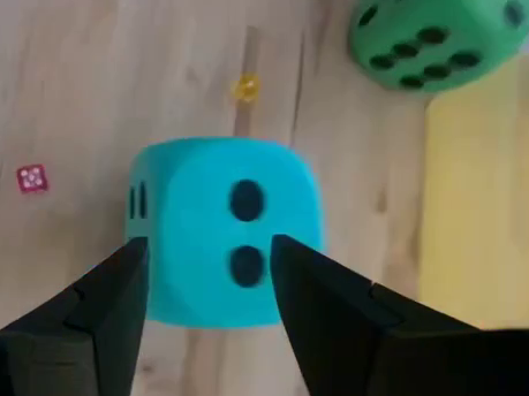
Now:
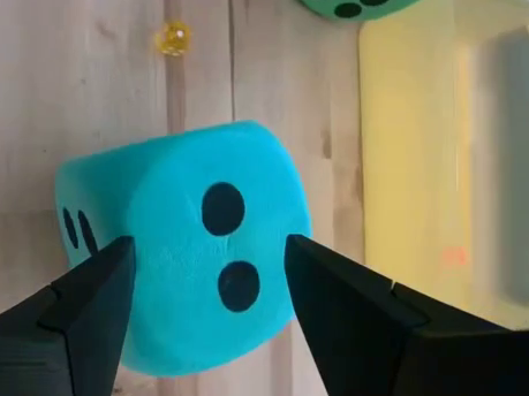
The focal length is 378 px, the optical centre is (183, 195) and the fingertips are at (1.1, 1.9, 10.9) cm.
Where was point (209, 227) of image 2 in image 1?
[231, 212]
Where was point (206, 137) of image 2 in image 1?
[241, 143]
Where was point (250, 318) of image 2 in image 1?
[253, 296]
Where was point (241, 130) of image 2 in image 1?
[276, 148]
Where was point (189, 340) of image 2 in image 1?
[202, 301]
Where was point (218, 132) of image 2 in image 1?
[251, 142]
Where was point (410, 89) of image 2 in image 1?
[472, 158]
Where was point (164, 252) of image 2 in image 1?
[190, 221]
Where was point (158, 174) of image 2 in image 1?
[199, 162]
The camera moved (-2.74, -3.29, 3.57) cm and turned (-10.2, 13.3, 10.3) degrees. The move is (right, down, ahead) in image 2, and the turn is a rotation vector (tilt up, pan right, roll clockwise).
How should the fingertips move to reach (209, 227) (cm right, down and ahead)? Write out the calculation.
Same point in image 1: (231, 212)
Lens distortion: small
With the camera's turn undone = (231, 212) rotated by (10.2, -13.3, -10.3) degrees = (139, 144)
Disparity in y = 144 - 227 = -83 px
Pixels from centre = 144 - 195 = -51 px
Depth = (focal length × move down - pixels from centre × move ahead) / disparity = (378 × (-3.29) - (-51) × 3.57) / (-83) = (-1243.62 - (-182.07)) / (-83) = -1061.55 / (-83) = 12.8 cm
Right of the camera = (x - centre x) × depth / focal length = (209 - 183) × 12.8 / 378 = 0.9 cm
Down from the camera = (y - centre y) × depth / focal length = (227 - 195) × 12.8 / 378 = 1.1 cm
From the fingertips = (right, down, depth) - fingertips = (0.9, 1.1, 12.8) - (1.1, 1.9, 10.9) = (-0.2, -0.8, 1.9) cm
Would the fingertips close on that exact spot? no
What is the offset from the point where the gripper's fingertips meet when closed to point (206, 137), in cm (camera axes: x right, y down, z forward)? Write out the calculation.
Same point in image 1: (241, 143)
Lens distortion: small
With the camera's turn undone = (241, 143) rotated by (10.2, -13.3, -10.3) degrees = (137, 70)
Disparity in x = 137 - 206 = -69 px
Pixels from centre = 137 - 183 = -46 px
Depth = (focal length × move right - pixels from centre × move ahead) / disparity = (378 × (-2.74) - (-46) × 3.57) / (-69) = (-1035.72 - (-164.22)) / (-69) = -871.5 / (-69) = 12.6 cm
Right of the camera = (x - centre x) × depth / focal length = (206 - 183) × 12.6 / 378 = 0.8 cm
Down from the camera = (y - centre y) × depth / focal length = (137 - 195) × 12.6 / 378 = -1.9 cm
From the fingertips = (right, down, depth) - fingertips = (0.8, -1.9, 12.6) - (1.1, 1.9, 10.9) = (-0.3, -3.8, 1.7) cm
Would the fingertips close on that exact spot? no
